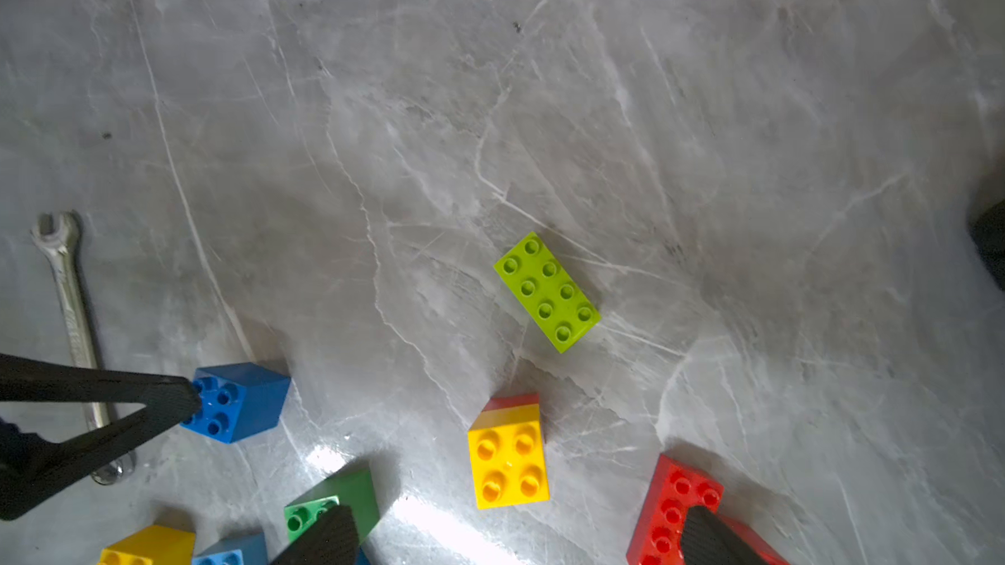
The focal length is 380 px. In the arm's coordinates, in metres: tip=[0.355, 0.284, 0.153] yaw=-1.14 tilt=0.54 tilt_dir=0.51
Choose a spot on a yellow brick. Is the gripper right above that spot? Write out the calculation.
Yellow brick: at (505, 433)
Spot straight below the gripper: (526, 453)
Gap right in the picture ≈ -0.009 m
Gap up in the picture ≈ 0.007 m
Picture right, in the arm's axes = (cos(yaw), sin(yaw)) = (cos(-1.14), sin(-1.14)) = (0.418, -0.909)
Picture up, in the arm's axes = (-sin(yaw), cos(yaw)) = (0.909, 0.418)
Move = gap right × picture right + gap up × picture up = -0.009 × (0.418, -0.909) + 0.007 × (0.909, 0.418) = (0.003, 0.011) m
Target = tip + move = (0.355, 0.284) + (0.003, 0.011) = (0.358, 0.295) m
Distance to move = √(0.003² + 0.011²) = 0.011 m
Lined up (within 0.02 m)? 0.011 < 0.02, so yes
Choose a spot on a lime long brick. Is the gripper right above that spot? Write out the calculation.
Lime long brick: at (532, 273)
Spot straight below the gripper: (526, 453)
Gap right in the picture ≈ 0.002 m
Gap up in the picture ≈ 0.081 m
Picture right, in the arm's axes = (cos(yaw), sin(yaw)) = (cos(-1.14), sin(-1.14)) = (0.418, -0.909)
Picture up, in the arm's axes = (-sin(yaw), cos(yaw)) = (0.909, 0.418)
Move = gap right × picture right + gap up × picture up = 0.002 × (0.418, -0.909) + 0.081 × (0.909, 0.418) = (0.074, 0.032) m
Target = tip + move = (0.355, 0.284) + (0.074, 0.032) = (0.429, 0.316) m
Distance to move = √(0.074² + 0.032²) = 0.081 m
Lined up (within 0.02 m)? 0.081 ≥ 0.02, so no
